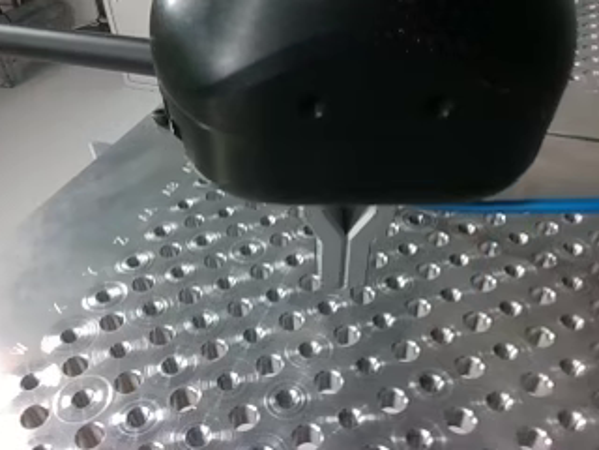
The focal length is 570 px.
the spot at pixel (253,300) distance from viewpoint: 20.5 cm
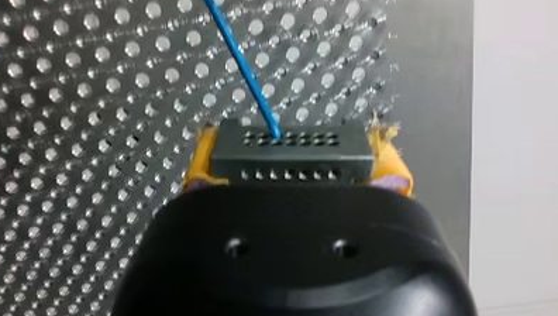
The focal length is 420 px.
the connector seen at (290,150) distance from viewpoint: 12.0 cm
